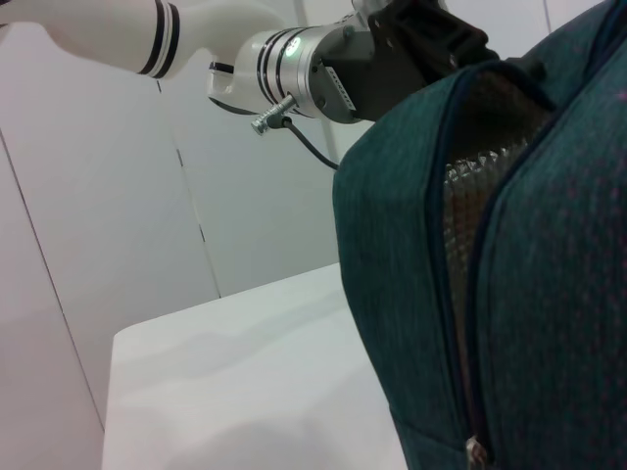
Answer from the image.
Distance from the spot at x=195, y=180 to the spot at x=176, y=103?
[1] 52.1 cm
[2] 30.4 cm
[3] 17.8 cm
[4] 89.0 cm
[3] 17.8 cm
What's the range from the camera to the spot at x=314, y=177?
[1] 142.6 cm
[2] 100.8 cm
[1] 142.6 cm
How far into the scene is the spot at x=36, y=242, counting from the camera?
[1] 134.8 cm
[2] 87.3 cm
[1] 134.8 cm
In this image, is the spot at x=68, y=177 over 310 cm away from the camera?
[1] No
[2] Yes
[1] No
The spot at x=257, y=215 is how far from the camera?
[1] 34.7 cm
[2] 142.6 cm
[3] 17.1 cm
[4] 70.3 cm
[2] 142.6 cm
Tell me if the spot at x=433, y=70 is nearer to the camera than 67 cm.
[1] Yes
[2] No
[1] Yes
